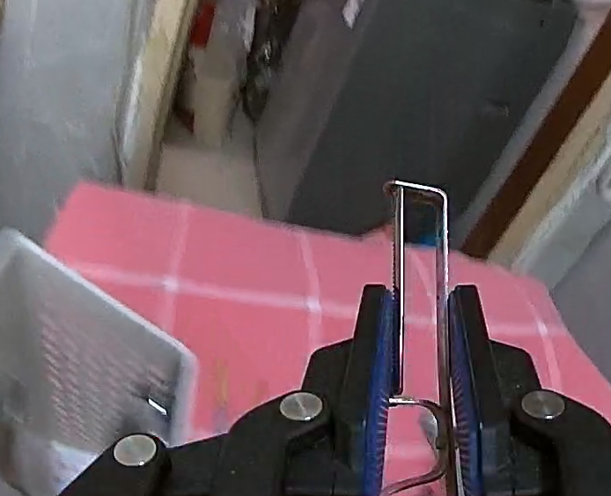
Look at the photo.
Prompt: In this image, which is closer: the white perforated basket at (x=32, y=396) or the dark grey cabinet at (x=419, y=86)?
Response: the white perforated basket

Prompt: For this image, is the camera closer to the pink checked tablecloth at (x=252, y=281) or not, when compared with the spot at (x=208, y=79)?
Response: yes

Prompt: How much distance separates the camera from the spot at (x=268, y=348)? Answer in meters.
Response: 0.368 m

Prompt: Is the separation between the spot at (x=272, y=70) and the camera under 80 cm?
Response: no

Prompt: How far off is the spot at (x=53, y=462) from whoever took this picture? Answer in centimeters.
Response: 25.5 cm

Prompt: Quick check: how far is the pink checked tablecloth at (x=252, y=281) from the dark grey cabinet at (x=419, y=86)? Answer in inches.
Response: 34.0 in

